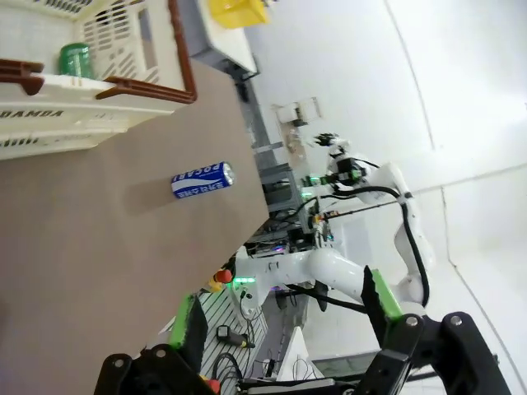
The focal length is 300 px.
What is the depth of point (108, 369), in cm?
8.3
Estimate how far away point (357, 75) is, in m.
3.339
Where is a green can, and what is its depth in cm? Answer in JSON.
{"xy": [76, 60], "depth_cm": 34.2}
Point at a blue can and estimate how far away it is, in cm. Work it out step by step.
Pixel: (203, 181)
Edge pixels: (171, 190), (233, 172)
Apparent size = sqrt((233 - 171)^2 + (190 - 172)^2) = 65 px
Actual size ≈ 13.9 cm
Distance = focal length * actual size / apparent size = 300 * 13.9 / 65 = 64.2 cm
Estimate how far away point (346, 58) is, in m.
3.329
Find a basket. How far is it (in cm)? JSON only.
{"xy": [58, 114], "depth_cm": 22.3}
